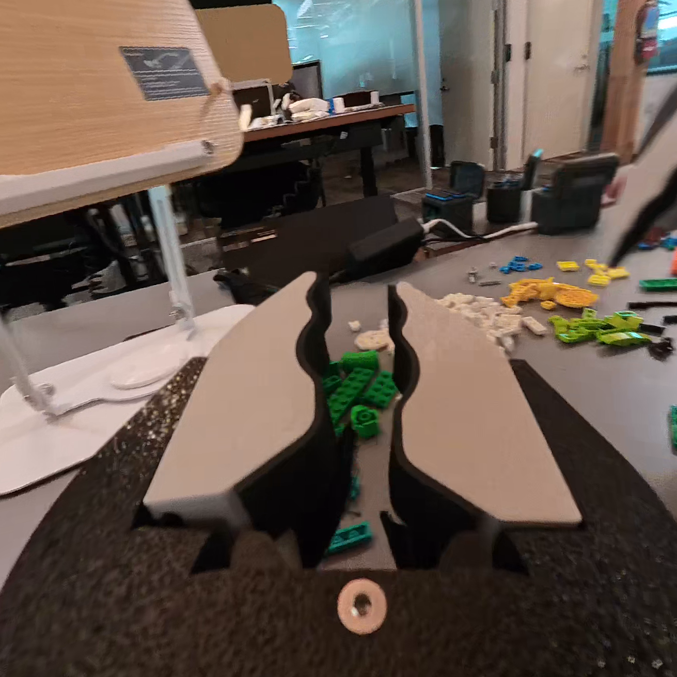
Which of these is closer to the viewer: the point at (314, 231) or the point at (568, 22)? That's the point at (314, 231).
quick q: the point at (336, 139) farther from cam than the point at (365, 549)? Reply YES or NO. YES
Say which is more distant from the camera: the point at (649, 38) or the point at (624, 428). the point at (649, 38)
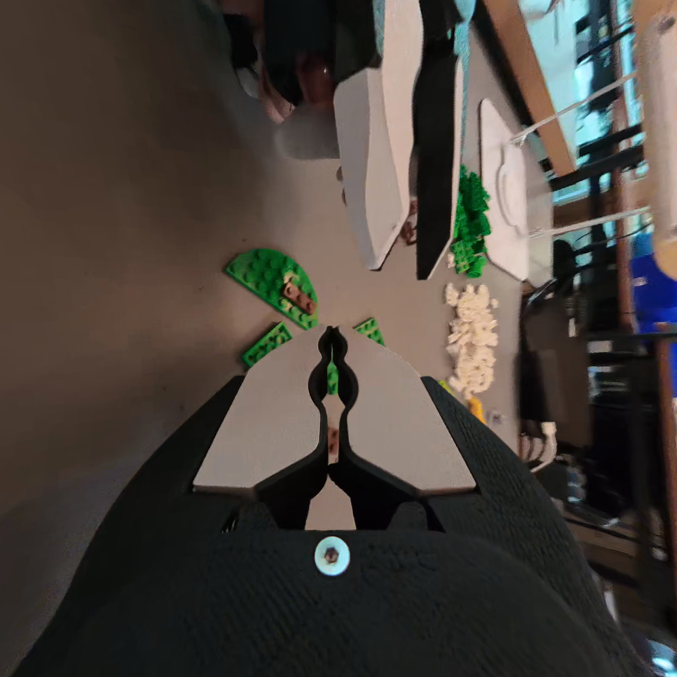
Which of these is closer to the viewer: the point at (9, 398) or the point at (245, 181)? That's the point at (9, 398).
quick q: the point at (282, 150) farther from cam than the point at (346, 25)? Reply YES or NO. YES
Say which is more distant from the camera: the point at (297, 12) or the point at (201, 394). the point at (201, 394)
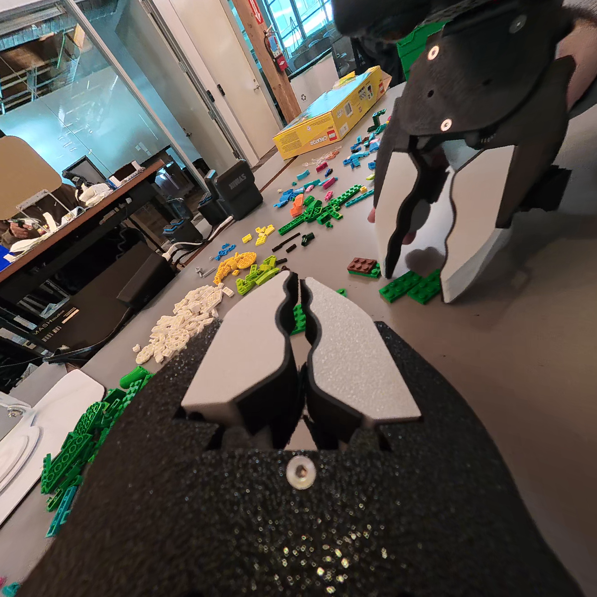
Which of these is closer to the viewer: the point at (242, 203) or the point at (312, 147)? That's the point at (242, 203).
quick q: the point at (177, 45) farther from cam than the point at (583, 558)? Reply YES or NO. YES
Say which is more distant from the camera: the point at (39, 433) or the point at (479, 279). the point at (39, 433)
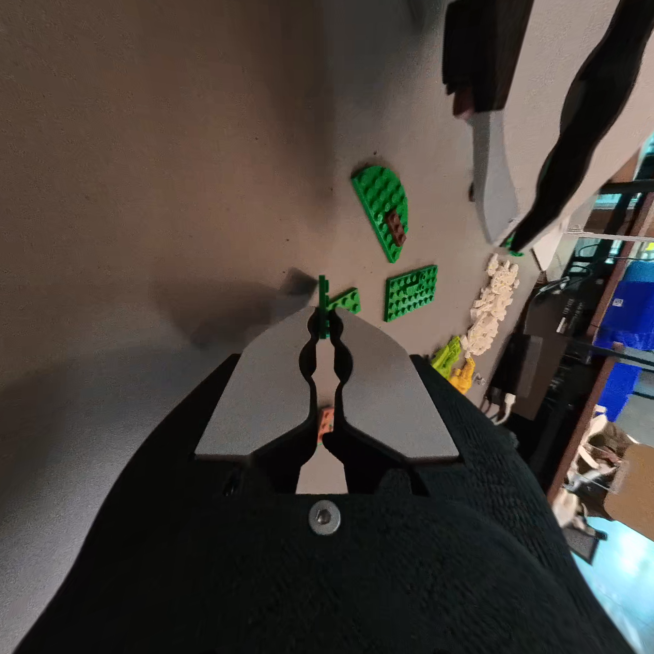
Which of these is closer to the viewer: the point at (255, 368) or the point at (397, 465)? That's the point at (397, 465).
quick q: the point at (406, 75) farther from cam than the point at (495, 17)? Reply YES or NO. YES
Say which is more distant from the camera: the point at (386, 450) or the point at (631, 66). the point at (631, 66)
